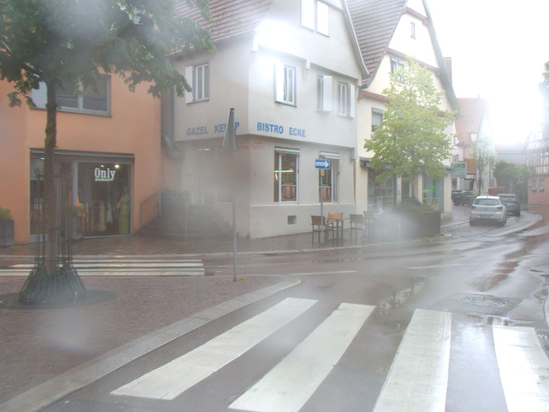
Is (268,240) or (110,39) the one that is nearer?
(110,39)

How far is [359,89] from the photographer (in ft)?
85.4

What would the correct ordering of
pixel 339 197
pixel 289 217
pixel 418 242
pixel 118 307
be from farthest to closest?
pixel 339 197 → pixel 289 217 → pixel 418 242 → pixel 118 307

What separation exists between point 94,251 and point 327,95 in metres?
11.3

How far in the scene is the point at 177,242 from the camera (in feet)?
63.3

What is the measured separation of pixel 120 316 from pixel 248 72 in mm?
14153

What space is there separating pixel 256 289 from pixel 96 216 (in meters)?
14.4

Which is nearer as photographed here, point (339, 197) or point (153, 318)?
point (153, 318)

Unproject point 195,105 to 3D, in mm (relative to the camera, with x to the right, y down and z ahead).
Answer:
(-2969, -3617, 22368)

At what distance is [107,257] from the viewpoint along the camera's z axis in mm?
16098

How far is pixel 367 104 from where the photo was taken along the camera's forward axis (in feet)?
90.5

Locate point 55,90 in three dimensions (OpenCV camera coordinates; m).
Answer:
(-3.17, -1.59, 8.62)

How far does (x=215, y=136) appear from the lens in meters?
21.4

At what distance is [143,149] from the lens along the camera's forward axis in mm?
21955

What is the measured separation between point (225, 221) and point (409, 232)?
22.8 ft

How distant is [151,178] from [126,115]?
7.80 ft

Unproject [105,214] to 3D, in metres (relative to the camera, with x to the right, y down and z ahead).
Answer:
(-6.47, 0.29, 22.83)

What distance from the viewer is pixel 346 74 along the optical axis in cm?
2483

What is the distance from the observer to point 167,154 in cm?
2323

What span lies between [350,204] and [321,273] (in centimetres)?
1395

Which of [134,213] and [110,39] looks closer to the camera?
[110,39]

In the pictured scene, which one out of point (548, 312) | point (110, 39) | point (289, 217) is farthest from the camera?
point (289, 217)

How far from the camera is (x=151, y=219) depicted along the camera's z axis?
22256 millimetres
